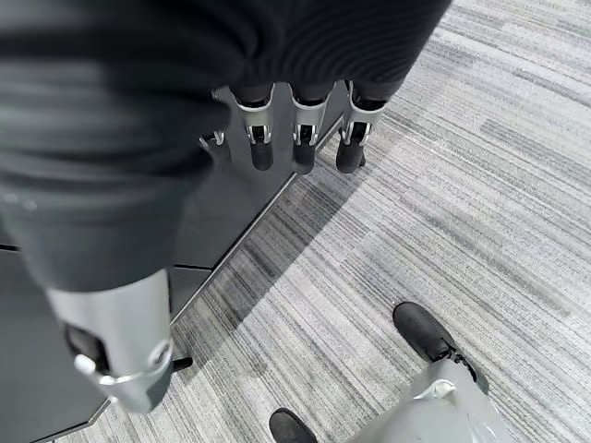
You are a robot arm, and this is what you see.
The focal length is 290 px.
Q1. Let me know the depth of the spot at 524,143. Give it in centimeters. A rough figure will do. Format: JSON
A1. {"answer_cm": 56}

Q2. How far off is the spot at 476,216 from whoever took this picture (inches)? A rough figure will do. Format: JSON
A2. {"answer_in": 22}

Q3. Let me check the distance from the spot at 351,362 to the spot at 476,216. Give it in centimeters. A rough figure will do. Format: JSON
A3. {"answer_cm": 38}

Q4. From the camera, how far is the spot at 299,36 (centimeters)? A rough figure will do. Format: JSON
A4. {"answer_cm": 7}

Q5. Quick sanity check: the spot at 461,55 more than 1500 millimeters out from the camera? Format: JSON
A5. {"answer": false}

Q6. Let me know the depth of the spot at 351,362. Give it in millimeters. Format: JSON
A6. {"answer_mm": 596}

